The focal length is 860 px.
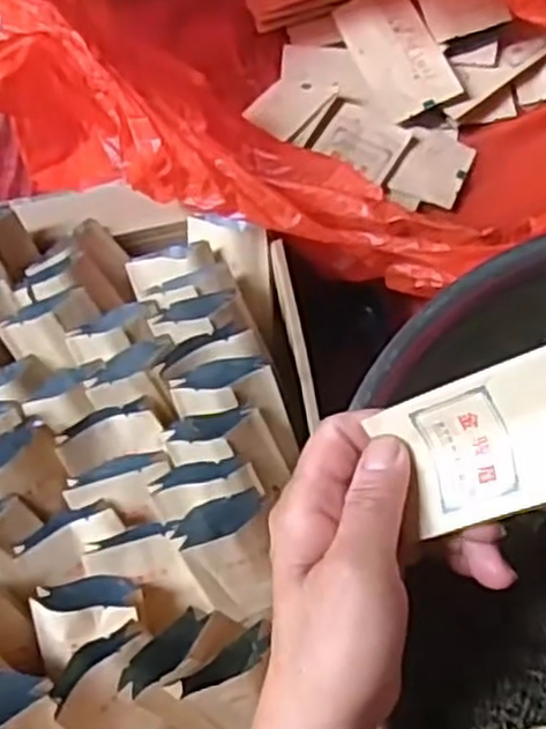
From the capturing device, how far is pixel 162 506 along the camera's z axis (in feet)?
1.340

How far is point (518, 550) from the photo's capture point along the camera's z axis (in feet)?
1.378

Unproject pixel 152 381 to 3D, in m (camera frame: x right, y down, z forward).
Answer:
(-0.057, 0.009, 0.423)

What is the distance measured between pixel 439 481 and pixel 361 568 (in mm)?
48

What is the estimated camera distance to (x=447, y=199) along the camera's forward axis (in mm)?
547

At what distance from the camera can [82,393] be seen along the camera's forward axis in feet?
1.408

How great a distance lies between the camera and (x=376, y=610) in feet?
0.946

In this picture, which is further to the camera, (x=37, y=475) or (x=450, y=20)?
(x=450, y=20)

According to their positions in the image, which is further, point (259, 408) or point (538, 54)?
point (538, 54)

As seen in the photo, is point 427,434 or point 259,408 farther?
point 259,408

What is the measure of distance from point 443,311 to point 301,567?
166 millimetres

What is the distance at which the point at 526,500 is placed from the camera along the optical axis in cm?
29.0

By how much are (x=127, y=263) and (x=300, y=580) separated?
23.9 centimetres

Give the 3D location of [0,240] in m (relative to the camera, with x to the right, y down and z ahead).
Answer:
(-0.142, -0.064, 0.471)

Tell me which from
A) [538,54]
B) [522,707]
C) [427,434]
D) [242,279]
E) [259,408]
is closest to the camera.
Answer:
[427,434]

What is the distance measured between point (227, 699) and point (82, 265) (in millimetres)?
232

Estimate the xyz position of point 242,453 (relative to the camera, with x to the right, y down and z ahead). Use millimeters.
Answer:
(-14, 42, 405)

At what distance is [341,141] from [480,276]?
0.188 meters

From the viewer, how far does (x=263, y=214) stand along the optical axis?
0.438 meters

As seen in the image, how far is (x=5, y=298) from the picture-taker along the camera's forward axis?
1.521 feet

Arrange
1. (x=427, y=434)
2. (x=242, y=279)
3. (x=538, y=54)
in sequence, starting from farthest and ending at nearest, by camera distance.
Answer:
(x=538, y=54)
(x=242, y=279)
(x=427, y=434)

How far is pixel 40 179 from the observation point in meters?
0.589

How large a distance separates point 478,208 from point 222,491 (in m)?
0.268
